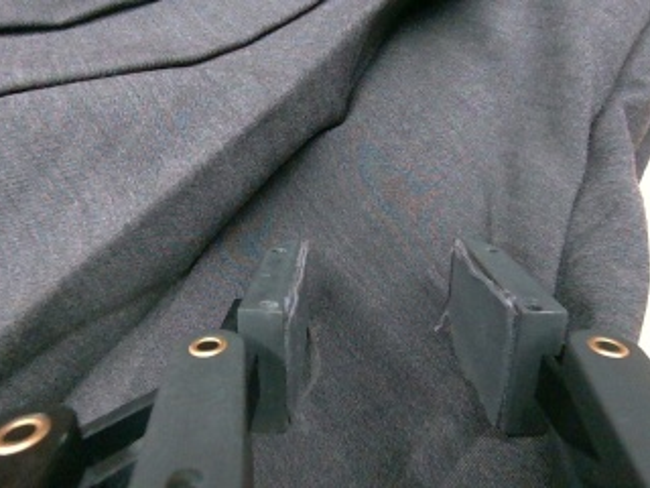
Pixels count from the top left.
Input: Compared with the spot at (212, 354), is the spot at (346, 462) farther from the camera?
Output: yes
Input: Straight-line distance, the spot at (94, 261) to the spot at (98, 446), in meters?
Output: 0.059
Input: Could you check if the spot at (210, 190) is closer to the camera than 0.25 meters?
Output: yes
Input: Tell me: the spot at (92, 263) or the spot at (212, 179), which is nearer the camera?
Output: spot at (92, 263)
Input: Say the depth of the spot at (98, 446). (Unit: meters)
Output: 0.063
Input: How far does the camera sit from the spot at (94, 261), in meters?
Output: 0.111
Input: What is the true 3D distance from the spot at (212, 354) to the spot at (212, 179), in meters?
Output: 0.076
